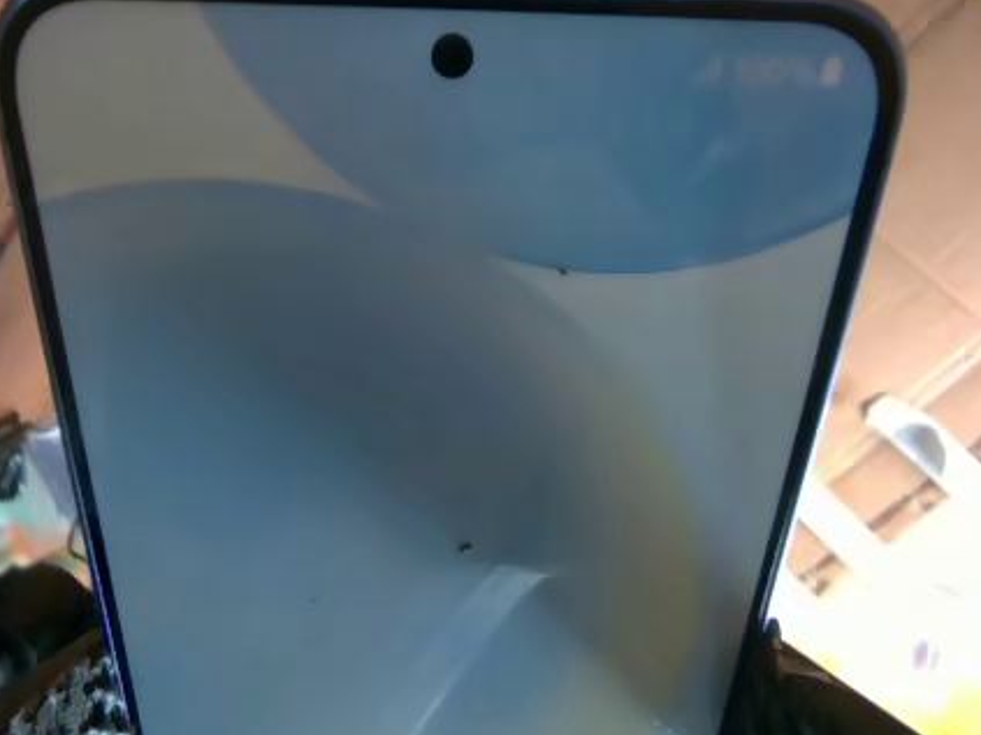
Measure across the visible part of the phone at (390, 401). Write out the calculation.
Actual span ≈ 7.3 cm
Edge pixels: (56, 401), (822, 401)
Span in the image = 822 - 56 = 766 px
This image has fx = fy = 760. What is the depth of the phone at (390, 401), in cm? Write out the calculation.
Distance from the camera = focal length · actual span / span in the image = 760 · 7.3 / 766 = 7.2 cm
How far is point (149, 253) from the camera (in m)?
0.07
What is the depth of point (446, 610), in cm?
8.2
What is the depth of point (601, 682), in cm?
8.6
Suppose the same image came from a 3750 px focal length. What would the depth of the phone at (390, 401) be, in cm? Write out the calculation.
Distance from the camera = focal length · actual span / span in the image = 3750 · 7.3 / 766 = 35.7 cm
